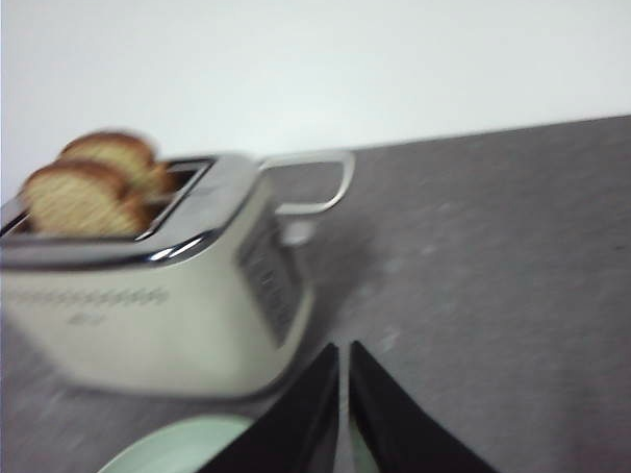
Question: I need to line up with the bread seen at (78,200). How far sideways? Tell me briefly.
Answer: 19.4 centimetres to the left or so.

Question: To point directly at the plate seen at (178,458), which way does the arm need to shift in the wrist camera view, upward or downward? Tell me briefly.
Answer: Move the hand down.

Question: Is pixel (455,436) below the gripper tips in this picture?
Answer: Yes.

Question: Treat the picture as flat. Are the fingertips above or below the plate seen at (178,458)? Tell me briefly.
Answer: The fingertips appear above the plate seen at (178,458) in the picture.

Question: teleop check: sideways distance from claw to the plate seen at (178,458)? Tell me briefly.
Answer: Close to 13.1 centimetres to the left.

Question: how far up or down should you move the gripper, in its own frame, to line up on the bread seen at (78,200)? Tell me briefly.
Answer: The gripper should go 2.4 centimetres down.

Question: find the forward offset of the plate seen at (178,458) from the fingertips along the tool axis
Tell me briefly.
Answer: 18.7 centimetres or so.

